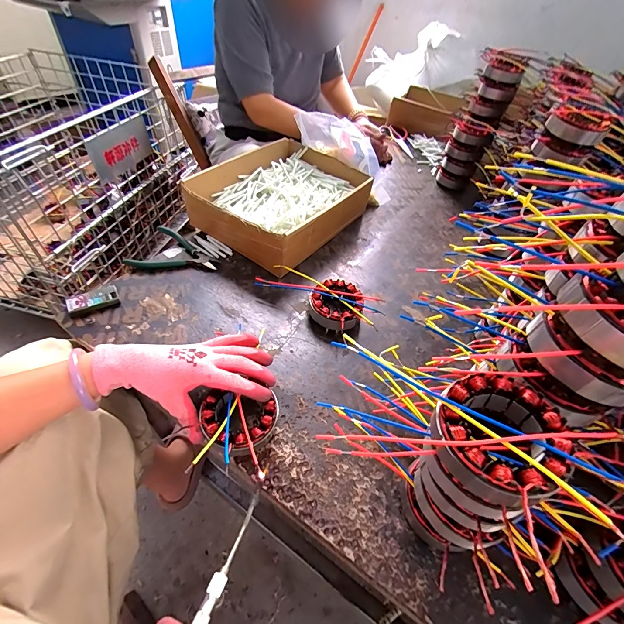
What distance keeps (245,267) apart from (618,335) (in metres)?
0.494

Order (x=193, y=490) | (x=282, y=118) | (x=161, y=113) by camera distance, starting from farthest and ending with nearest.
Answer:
(x=161, y=113) > (x=282, y=118) > (x=193, y=490)

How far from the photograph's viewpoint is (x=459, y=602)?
30.3 cm

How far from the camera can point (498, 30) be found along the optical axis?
1.428 meters

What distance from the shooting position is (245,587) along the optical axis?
2.345ft

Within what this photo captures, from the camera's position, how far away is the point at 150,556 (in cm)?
73.2

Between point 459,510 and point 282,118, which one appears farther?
point 282,118

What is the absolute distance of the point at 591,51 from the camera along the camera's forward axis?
1378mm

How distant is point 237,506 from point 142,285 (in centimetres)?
50.6

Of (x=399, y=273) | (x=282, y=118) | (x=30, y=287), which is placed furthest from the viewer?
(x=30, y=287)

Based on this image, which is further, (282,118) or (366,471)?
(282,118)

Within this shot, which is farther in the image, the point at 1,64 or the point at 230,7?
the point at 1,64

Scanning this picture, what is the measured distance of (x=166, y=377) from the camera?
350mm

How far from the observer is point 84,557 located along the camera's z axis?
0.376 metres

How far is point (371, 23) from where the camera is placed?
1.560 m

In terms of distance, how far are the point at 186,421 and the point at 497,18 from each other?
1989mm

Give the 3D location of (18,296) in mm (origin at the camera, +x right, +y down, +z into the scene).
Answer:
(-925, -47, 1010)

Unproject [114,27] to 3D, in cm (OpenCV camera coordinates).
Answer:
(-84.5, -121.8, 137.5)

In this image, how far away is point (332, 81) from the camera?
995 millimetres

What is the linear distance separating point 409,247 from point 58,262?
3.099 feet

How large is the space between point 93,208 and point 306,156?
2.295ft

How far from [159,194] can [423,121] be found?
96.6 centimetres

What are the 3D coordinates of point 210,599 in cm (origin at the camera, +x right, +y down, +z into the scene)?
(-8.3, 23.4, 26.1)
